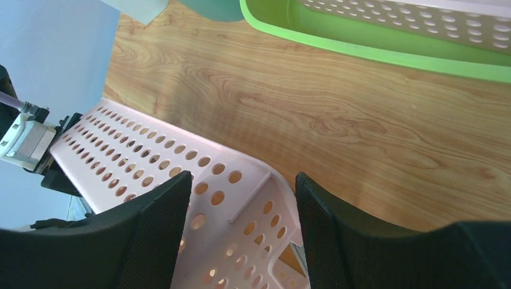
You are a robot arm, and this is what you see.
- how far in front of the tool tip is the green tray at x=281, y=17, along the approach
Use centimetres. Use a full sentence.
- The remaining forward travel before the fingers are even with the green tray at x=281, y=17 is 22.9 cm.
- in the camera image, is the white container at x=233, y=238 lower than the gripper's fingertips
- Yes.
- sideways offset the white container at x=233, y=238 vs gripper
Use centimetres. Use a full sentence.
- To be in line with the white container at x=233, y=238, the fingertips should slide 0.5 cm to the left.
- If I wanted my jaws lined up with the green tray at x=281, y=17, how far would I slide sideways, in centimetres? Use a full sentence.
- The arm's lateral step to align the jaws with the green tray at x=281, y=17 is 3.8 cm to the right.
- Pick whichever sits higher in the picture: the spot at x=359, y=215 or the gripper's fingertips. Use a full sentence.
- In the picture, the gripper's fingertips appear higher than the spot at x=359, y=215.
